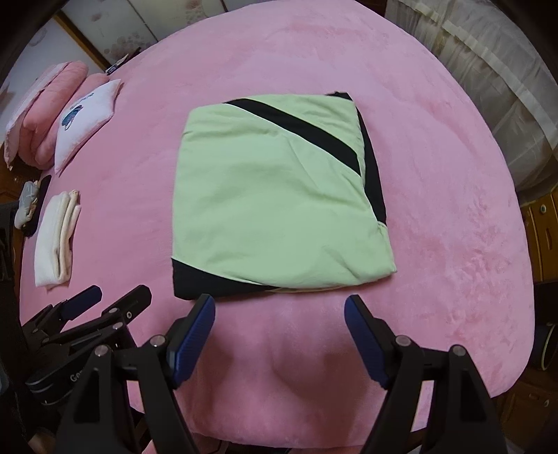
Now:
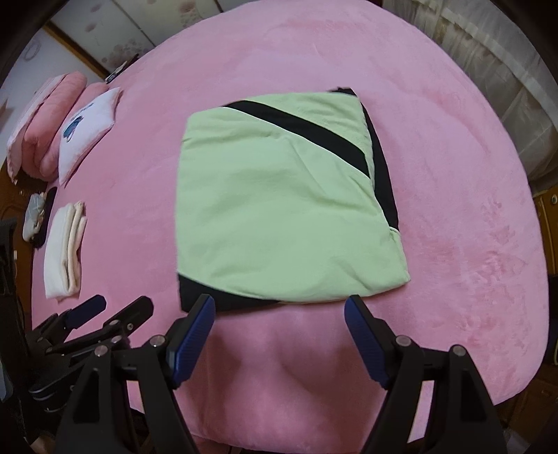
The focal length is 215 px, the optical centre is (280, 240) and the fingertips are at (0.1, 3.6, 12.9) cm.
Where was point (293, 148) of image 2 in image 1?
[290, 145]
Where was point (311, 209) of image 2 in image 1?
[304, 202]
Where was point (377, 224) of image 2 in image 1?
[366, 219]
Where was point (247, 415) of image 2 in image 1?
[235, 407]
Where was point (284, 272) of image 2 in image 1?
[277, 260]
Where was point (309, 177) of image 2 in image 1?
[304, 173]
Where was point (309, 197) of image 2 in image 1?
[303, 191]
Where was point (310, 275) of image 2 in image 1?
[302, 263]
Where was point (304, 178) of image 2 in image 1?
[298, 174]
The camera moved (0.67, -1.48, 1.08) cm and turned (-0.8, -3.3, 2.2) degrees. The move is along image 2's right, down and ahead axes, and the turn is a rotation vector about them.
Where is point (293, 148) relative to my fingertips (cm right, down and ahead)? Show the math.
Same point in image 1: (290, 145)
Lens distortion: small
Without the rotation = (290, 145) rotated by (0.8, 3.3, -2.2) degrees = (299, 140)
Shift in y = 140 − 148 = -8 px, too small to triangulate
Estimated depth ≈ 25.5 cm
Right of the camera ≈ 1.7 cm
Down from the camera ≈ -11.7 cm
From the fingertips = (right, down, depth) − fingertips = (1.7, -11.7, 25.5) − (0.1, 3.6, 12.9) = (1.6, -15.3, 12.6) cm
Between the fingers? no
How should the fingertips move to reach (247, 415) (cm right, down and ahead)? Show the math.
Same point in image 1: (235, 407)
Lens distortion: too large to triangulate
Estimated depth ≈ 22.0 cm
Right of the camera ≈ -4.5 cm
Down from the camera ≈ 24.0 cm
From the fingertips = (right, down, depth) − fingertips = (-4.5, 24.0, 22.0) − (0.1, 3.6, 12.9) = (-4.6, 20.4, 9.1) cm
Between the fingers? no
